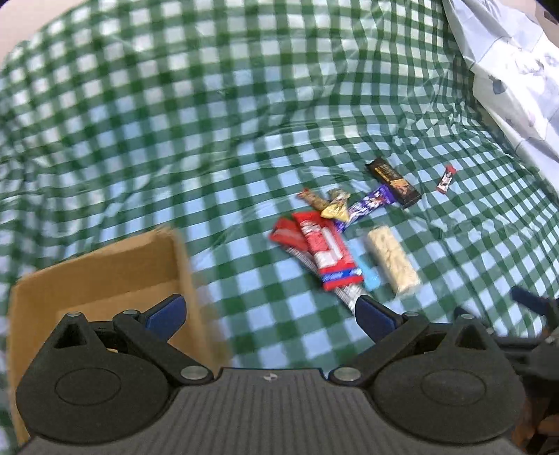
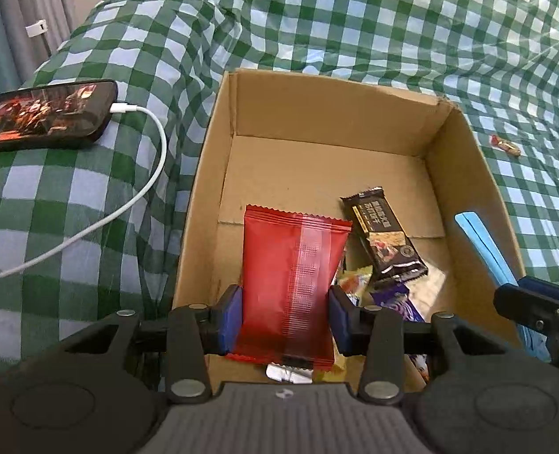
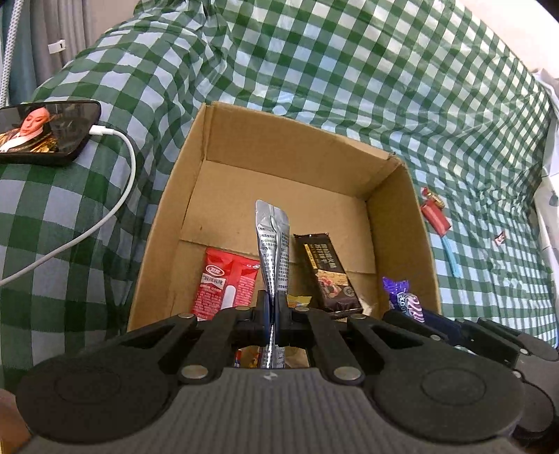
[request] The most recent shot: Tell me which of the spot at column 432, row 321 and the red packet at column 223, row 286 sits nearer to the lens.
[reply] spot at column 432, row 321
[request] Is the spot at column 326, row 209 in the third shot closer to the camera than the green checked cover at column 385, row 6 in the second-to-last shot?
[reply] yes
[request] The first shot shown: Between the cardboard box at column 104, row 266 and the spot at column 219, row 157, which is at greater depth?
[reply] spot at column 219, row 157
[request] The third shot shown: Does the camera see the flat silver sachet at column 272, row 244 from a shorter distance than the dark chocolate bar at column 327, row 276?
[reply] yes
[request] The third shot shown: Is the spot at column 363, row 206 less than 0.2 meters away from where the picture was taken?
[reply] no
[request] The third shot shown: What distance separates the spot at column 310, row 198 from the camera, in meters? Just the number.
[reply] 0.372
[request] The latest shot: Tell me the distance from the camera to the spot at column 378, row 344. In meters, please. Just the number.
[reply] 0.070
